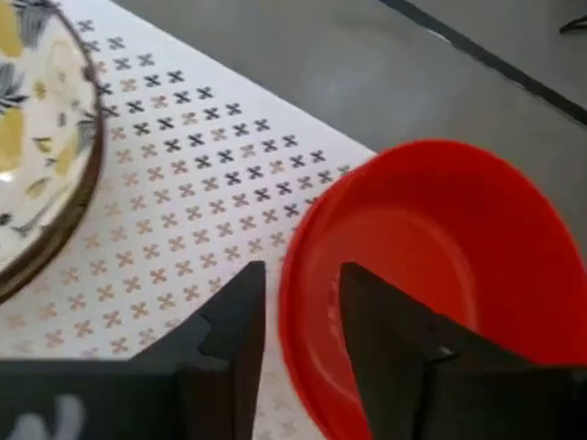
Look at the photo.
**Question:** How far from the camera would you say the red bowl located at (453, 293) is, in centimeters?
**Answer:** roughly 20.2 cm

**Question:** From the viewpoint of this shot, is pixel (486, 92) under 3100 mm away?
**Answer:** yep

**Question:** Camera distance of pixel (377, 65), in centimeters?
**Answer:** roughly 159.0 cm

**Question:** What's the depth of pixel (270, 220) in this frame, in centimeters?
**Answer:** roughly 19.4 cm

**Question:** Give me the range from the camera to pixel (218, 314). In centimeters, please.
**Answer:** roughly 7.2 cm

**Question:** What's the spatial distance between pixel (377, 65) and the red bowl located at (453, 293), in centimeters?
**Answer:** roughly 155.0 cm

